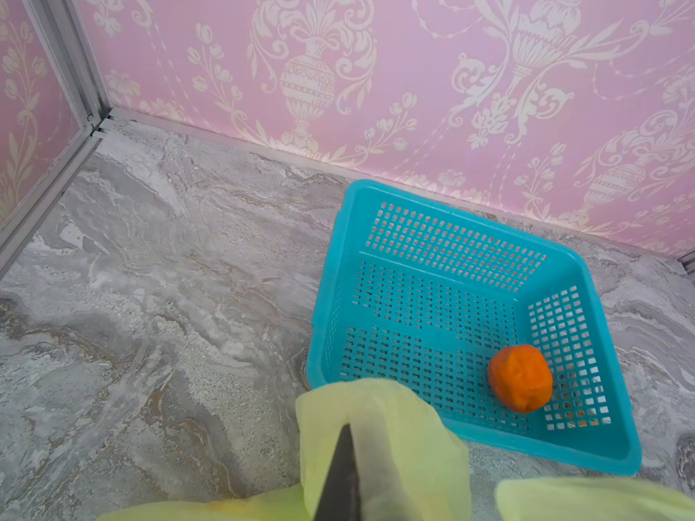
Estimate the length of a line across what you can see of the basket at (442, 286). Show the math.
Real size: about 35.9 cm
Opposite edges: (322, 277), (622, 377)
Size in the image = sqrt((622 - 322)^2 + (377 - 277)^2) = 316 px
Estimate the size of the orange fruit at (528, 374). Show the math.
Real size: about 6.9 cm
Opposite edges: (494, 392), (547, 365)
Size in the image = sqrt((547 - 494)^2 + (392 - 365)^2) = 59 px
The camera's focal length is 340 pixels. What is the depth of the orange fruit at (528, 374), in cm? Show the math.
Distance from the camera = focal length * real size / size in the image = 340 * 6.9 / 59 = 39.8 cm
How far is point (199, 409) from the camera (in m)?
0.346
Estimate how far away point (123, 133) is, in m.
0.498
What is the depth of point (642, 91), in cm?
47.0
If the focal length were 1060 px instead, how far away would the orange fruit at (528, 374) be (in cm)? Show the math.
Distance from the camera = focal length * real size / size in the image = 1060 * 6.9 / 59 = 124.0 cm
